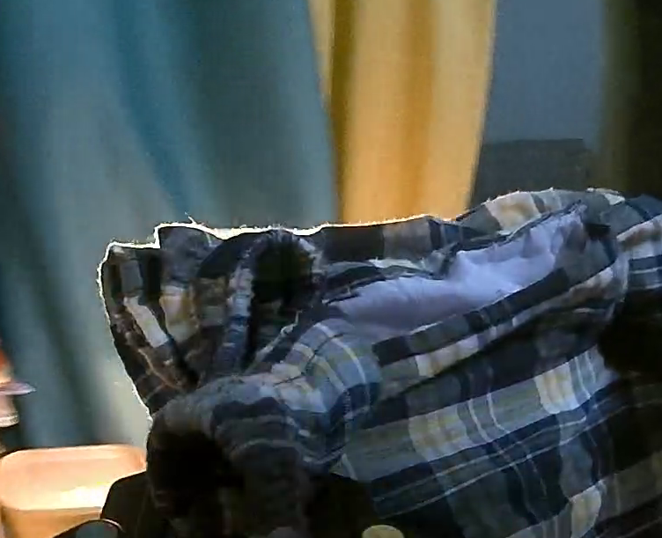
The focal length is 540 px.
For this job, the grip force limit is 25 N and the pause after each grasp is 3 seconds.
Query: Say the depth of the tub at [61, 490]. Answer in cm. Answer in JSON.
Result: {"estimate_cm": 44.0}
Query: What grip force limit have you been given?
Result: 25 N
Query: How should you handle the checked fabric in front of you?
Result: Grip it gently by a folded edge and lift slowly so it doesn't snag or pull.
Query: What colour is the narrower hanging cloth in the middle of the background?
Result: It is yellow.
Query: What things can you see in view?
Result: Plaid cloth, hanging curtains, a shallow container
Query: So how far is the tub at [61, 490] from the spot at [408, 101] in cm? Answer in JSON.
Result: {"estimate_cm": 54.3}
